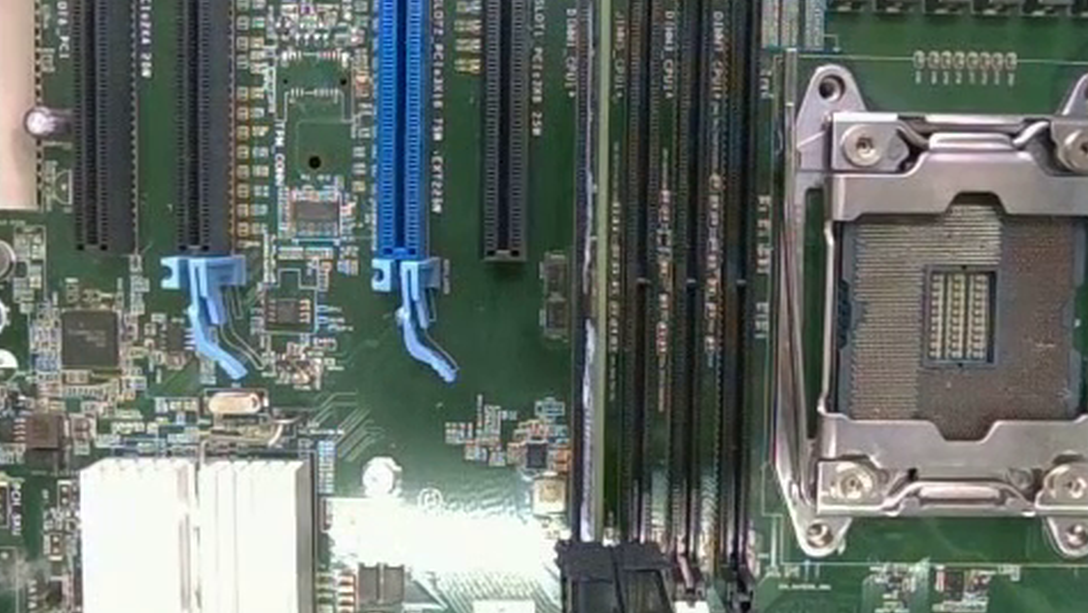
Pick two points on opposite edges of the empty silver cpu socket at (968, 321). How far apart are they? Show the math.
Physical size ≈ 8.3 cm
Edge pixels: (967, 514), (971, 115)
Size in the image = √((971 - 967)² + (514 - 115)²) = 399 px
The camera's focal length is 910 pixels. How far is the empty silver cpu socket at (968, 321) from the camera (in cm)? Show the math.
Depth = focal length × physical size / size in the image = 910 × 8.3 / 399 = 18.9 cm
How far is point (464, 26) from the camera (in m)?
0.186
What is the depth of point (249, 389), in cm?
18.9
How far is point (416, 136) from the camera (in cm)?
18.1
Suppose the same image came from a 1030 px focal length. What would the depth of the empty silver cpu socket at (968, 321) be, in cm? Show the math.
Depth = focal length × physical size / size in the image = 1030 × 8.3 / 399 = 21.4 cm
